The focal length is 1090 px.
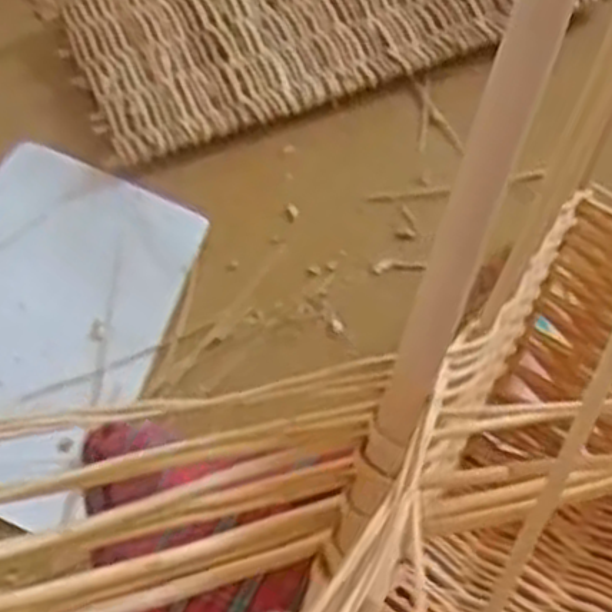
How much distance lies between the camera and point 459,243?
0.330m

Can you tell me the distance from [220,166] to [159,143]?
0.063 meters

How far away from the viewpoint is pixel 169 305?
0.991 m

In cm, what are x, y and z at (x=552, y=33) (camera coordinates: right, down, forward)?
(6.7, -7.3, 29.9)

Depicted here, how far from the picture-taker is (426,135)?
1.083 m

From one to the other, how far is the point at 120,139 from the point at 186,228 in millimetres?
118

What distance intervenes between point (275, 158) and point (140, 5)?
230mm

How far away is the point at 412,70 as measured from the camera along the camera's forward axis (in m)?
1.109

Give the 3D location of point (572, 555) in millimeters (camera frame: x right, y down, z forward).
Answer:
(158, 147, 625)

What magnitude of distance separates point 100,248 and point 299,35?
308 mm

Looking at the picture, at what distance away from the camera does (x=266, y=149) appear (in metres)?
1.077

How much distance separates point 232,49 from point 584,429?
0.836m

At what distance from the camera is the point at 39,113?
108.3cm

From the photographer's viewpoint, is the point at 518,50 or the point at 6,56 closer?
the point at 518,50

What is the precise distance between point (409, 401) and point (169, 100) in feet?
2.578

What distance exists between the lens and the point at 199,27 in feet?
3.743

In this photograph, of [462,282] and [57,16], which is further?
[57,16]

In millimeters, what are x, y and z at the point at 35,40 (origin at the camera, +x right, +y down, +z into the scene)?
(-269, -262, 1125)

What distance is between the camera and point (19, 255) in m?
1.023

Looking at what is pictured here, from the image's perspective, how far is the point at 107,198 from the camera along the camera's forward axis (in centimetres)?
103.7

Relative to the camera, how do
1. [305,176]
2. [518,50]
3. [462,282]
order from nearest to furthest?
[518,50] < [462,282] < [305,176]

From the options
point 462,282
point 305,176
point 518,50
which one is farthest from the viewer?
point 305,176
